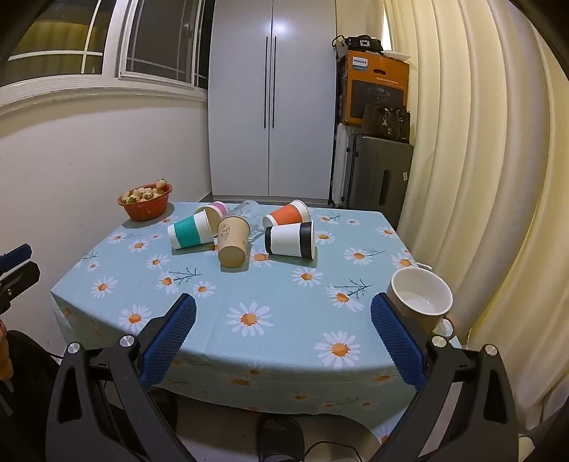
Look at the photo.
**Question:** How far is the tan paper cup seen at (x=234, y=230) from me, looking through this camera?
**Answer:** 40.3 cm

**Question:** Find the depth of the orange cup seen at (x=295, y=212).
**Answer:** 48.3 cm

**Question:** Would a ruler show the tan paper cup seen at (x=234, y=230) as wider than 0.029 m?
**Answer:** Yes

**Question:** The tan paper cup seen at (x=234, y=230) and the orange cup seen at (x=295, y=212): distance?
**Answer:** 14.9 cm

